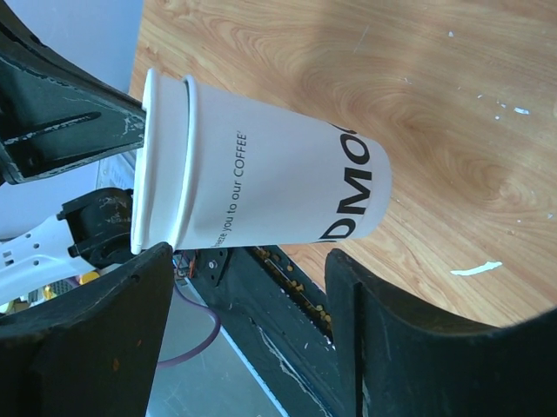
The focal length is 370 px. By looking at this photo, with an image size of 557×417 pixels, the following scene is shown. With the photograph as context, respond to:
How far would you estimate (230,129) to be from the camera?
15.4cm

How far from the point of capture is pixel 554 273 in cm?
23.1

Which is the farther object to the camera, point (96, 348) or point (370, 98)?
point (370, 98)

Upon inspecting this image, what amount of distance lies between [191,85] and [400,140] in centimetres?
18.6

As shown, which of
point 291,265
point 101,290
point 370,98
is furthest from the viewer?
point 291,265

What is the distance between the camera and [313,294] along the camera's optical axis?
0.391 m

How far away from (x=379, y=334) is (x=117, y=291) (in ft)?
0.209

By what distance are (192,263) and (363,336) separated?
1.468 ft

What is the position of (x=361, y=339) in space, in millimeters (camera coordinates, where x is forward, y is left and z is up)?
(90, -20, -31)

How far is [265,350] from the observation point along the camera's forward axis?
0.425 metres

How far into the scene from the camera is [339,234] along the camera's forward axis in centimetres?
20.1

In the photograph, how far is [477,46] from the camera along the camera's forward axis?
0.245m

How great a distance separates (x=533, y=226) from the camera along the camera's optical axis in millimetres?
236

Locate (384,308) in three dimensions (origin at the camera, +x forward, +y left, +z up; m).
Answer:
(0.083, -0.023, -0.022)

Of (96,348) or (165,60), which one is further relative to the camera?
(165,60)

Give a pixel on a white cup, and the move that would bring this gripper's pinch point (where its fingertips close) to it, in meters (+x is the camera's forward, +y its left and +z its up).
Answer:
[264, 182], offset (0.013, -0.006, 0.028)

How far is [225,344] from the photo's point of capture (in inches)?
19.01

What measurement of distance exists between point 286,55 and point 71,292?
322 mm
